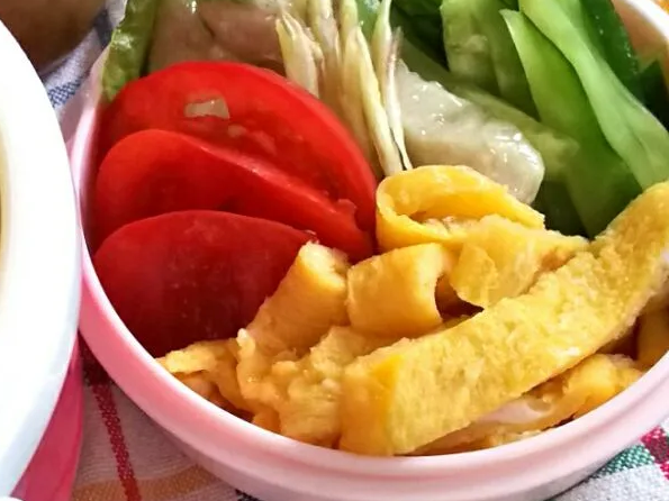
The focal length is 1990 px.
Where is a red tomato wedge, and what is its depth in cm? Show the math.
Location: (211, 187)
Edges: (99, 171), (370, 238)
Apparent size = sqrt((370 - 99)**2 + (238 - 171)**2) = 279 px
Actual size ~ 4.8 cm
Distance from the camera = focal length * actual size / apparent size = 1990 * 4.8 / 279 = 34.2 cm
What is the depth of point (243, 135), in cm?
34.7
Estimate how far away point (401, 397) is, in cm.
31.0
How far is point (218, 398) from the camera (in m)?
0.335
